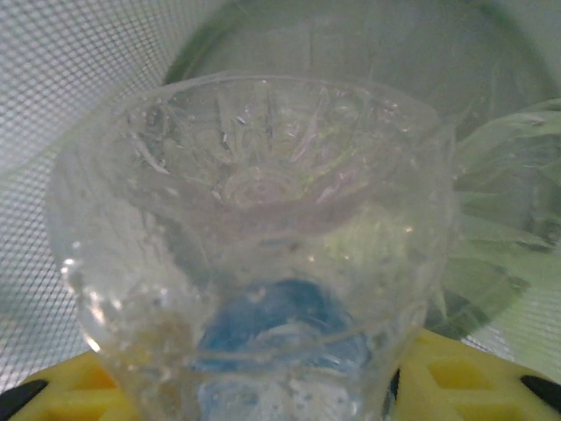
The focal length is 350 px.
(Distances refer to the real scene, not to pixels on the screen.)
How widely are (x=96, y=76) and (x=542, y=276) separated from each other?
276mm

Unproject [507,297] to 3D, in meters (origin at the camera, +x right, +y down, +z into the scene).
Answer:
(0.130, 0.048, 0.192)

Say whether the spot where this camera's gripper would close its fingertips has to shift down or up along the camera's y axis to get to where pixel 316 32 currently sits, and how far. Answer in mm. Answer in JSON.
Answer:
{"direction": "up", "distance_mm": 123}

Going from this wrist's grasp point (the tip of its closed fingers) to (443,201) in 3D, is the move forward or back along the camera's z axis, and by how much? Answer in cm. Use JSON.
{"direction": "forward", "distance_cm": 8.6}

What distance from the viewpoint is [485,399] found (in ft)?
0.185

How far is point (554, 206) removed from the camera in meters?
0.170

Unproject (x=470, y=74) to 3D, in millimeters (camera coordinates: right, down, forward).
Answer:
(90, -64, 158)

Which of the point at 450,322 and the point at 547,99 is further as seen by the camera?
the point at 450,322

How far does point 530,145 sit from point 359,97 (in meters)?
0.084

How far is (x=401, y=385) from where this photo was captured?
0.061 meters

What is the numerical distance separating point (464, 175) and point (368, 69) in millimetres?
72

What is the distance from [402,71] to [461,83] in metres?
0.027

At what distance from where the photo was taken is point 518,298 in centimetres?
19.0

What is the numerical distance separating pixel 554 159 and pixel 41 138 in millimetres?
292

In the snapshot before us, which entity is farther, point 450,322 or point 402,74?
point 450,322

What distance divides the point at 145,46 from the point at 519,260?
23.5 cm

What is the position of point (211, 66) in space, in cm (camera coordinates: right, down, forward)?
(-3.5, -7.8, 18.5)

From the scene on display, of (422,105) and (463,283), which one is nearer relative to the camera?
(422,105)

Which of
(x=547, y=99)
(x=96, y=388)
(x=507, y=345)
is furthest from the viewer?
(x=507, y=345)

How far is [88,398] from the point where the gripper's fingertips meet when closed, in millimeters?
48

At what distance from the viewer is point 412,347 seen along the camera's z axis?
7.4 centimetres

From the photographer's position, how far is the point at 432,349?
7.3 cm

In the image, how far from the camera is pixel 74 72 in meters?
0.205

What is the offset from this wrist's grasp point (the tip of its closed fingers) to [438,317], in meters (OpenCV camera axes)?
(0.096, 0.028, 0.113)

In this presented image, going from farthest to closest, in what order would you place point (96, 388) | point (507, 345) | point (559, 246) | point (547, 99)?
point (507, 345)
point (559, 246)
point (547, 99)
point (96, 388)

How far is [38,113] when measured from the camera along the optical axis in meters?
0.217

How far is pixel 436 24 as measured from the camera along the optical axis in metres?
0.154
